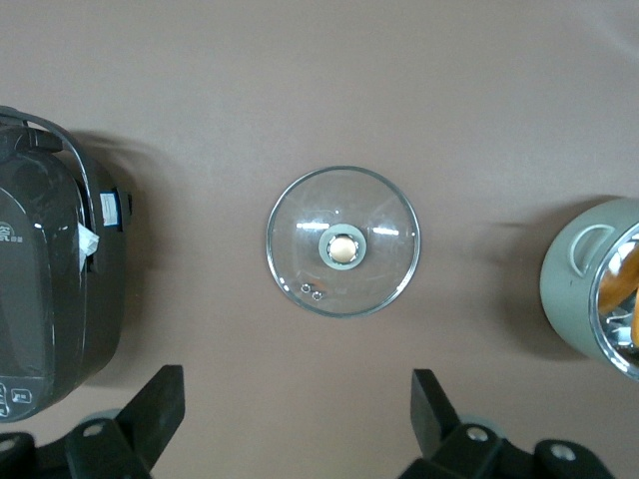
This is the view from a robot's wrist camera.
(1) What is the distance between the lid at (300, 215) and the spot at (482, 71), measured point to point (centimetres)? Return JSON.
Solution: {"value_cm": 35.1}
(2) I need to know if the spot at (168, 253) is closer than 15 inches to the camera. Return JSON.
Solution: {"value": false}
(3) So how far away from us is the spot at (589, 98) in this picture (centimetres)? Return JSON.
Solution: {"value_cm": 57.9}
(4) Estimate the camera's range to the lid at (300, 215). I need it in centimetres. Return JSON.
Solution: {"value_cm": 60.8}
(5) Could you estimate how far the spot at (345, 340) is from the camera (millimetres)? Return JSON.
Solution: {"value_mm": 632}
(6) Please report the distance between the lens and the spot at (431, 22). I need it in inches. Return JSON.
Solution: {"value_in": 22.5}
